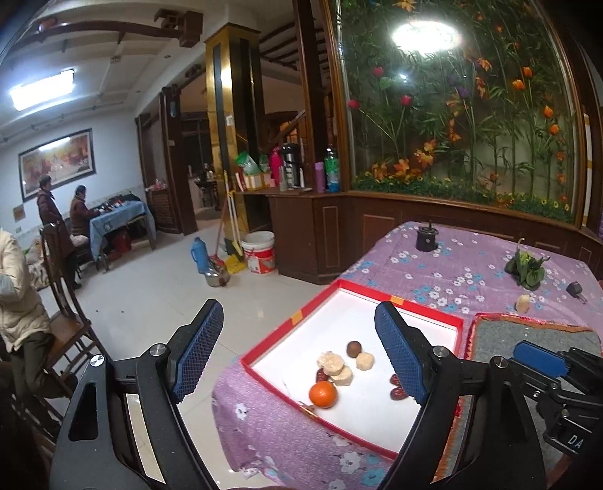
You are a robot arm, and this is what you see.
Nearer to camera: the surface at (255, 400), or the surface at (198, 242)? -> The surface at (255, 400).
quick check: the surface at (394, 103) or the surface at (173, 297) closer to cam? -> The surface at (394, 103).
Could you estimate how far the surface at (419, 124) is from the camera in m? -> 1.21 m.
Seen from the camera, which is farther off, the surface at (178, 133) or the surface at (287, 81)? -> The surface at (287, 81).
